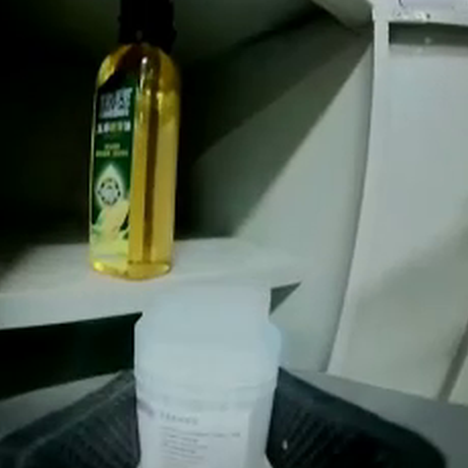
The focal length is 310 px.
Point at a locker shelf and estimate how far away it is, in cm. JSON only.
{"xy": [53, 294], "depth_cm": 15.7}
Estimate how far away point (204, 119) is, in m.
0.40
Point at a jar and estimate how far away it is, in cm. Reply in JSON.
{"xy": [202, 407], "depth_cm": 7.6}
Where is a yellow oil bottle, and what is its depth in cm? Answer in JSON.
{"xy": [133, 163], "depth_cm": 17.7}
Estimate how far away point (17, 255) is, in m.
0.22
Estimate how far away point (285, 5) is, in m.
0.22
